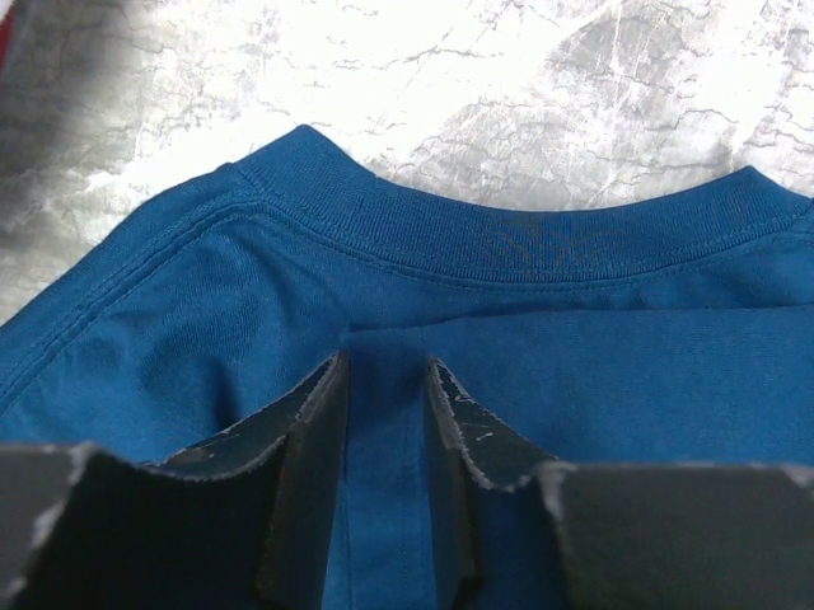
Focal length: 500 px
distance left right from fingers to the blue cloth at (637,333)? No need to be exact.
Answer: 0.08 m right
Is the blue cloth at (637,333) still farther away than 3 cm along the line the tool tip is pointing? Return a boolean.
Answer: False
